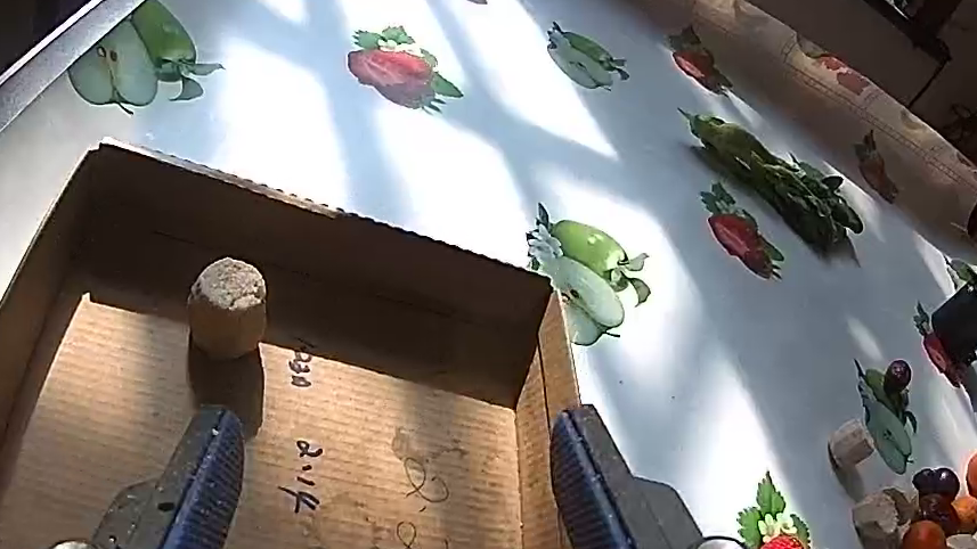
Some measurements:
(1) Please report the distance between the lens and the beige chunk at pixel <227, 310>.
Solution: 0.234 m
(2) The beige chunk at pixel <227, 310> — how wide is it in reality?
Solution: 0.027 m
